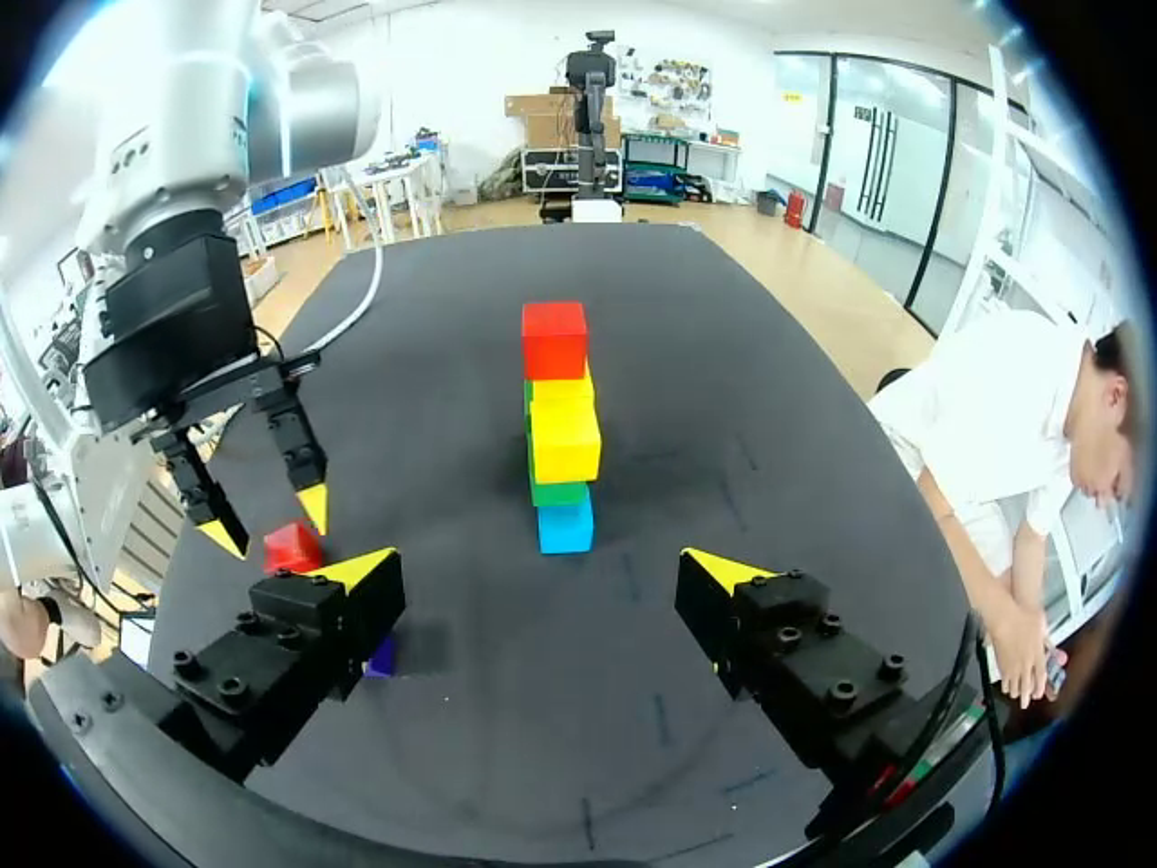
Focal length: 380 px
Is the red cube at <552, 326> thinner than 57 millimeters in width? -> Yes.
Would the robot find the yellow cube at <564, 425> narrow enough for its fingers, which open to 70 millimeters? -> Yes.
